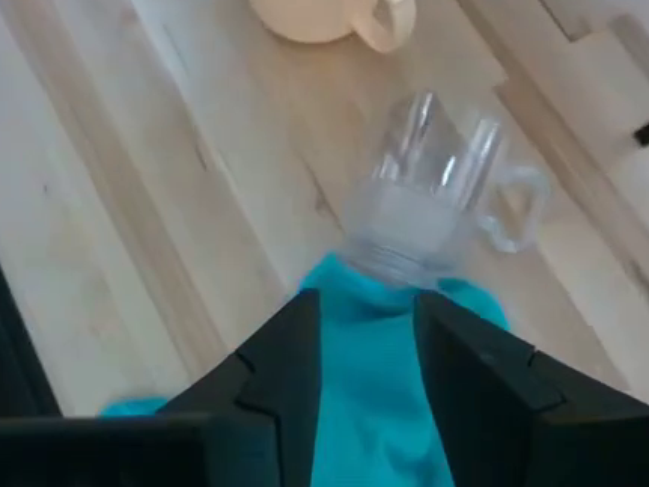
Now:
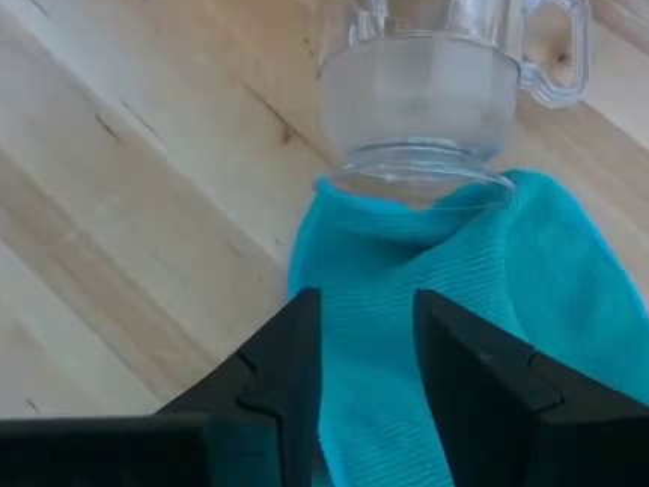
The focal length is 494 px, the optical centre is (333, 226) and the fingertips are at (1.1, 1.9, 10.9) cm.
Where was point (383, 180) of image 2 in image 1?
[368, 268]
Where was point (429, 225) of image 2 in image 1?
[395, 302]
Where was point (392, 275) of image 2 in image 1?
[359, 327]
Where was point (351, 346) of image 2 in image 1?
[331, 374]
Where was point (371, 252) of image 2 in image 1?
[351, 307]
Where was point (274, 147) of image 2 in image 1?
[311, 211]
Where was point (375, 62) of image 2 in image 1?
[383, 193]
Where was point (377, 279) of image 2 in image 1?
[348, 327]
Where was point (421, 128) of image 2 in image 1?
[401, 243]
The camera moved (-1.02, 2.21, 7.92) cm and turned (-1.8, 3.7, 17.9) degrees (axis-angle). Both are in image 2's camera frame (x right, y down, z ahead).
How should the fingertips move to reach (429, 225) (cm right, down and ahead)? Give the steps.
Same point in image 1: (395, 302)
Lens distortion: small
Without the rotation = (395, 302) rotated by (1.8, -3.7, -17.9) degrees = (381, 268)
Disparity in x = 381 - 429 = -48 px
Pixels from centre = 381 - 333 = 48 px
Depth = (focal length × move right - pixels from centre × move ahead) / disparity = (494 × (-1.02) - 48 × 7.92) / (-48) = (-503.88 - 380.16) / (-48) = -884.04 / (-48) = 18.4 cm
Right of the camera = (x - centre x) × depth / focal length = (429 - 333) × 18.4 / 494 = 3.6 cm
Down from the camera = (y - centre y) × depth / focal length = (225 - 226) × 18.4 / 494 = 0.0 cm
From the fingertips = (right, down, depth) - fingertips = (3.6, 0.0, 18.4) - (1.1, 1.9, 10.9) = (2.5, -1.9, 7.5) cm
Between the fingers? no
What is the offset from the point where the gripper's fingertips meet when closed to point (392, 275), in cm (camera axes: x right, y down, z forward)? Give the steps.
Same point in image 1: (359, 327)
Lens distortion: small
Without the rotation = (359, 327) rotated by (1.8, -3.7, -17.9) degrees = (355, 303)
Disparity in x = 355 - 392 = -37 px
Pixels from centre = 355 - 333 = 22 px
Depth = (focal length × move right - pixels from centre × move ahead) / disparity = (494 × (-1.02) - 22 × 7.92) / (-37) = (-503.88 - 174.24) / (-37) = -678.12 / (-37) = 18.3 cm
Right of the camera = (x - centre x) × depth / focal length = (392 - 333) × 18.3 / 494 = 2.2 cm
Down from the camera = (y - centre y) × depth / focal length = (275 - 226) × 18.3 / 494 = 1.8 cm
From the fingertips = (right, down, depth) - fingertips = (2.2, 1.8, 18.3) - (1.1, 1.9, 10.9) = (1.1, -0.1, 7.4) cm
Between the fingers? no
